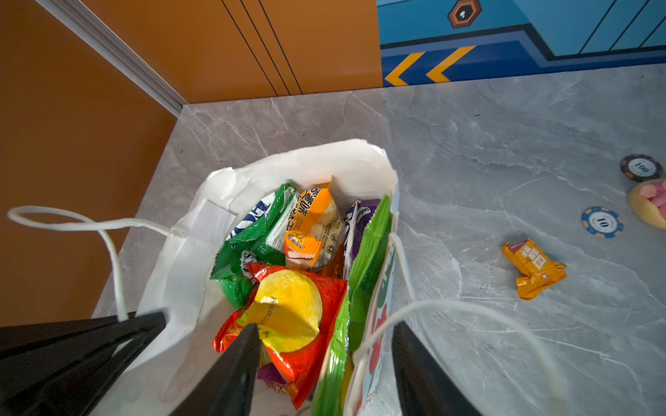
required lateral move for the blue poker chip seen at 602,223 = right
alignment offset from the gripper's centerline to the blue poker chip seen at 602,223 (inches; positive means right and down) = 14.9, 3.1
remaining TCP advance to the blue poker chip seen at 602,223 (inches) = 8.0
